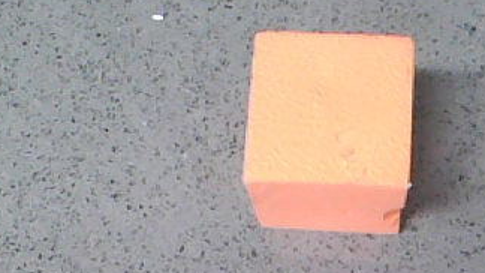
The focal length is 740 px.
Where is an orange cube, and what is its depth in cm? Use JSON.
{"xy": [333, 95], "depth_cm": 27.0}
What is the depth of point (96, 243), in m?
0.325
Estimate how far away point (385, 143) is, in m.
0.264
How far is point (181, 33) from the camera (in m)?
0.348
